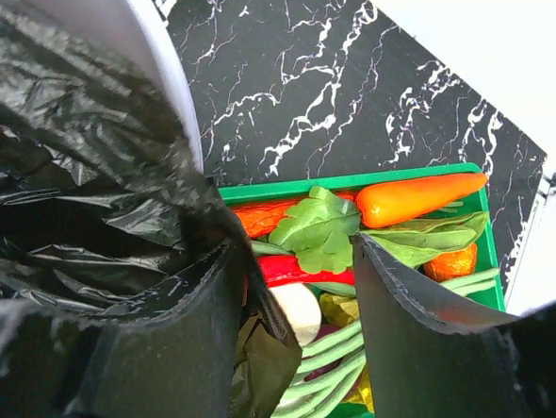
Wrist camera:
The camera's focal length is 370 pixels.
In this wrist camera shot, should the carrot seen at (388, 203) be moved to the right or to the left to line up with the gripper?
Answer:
left
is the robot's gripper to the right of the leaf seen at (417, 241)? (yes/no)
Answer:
no
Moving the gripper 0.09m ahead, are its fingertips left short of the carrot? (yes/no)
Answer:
yes
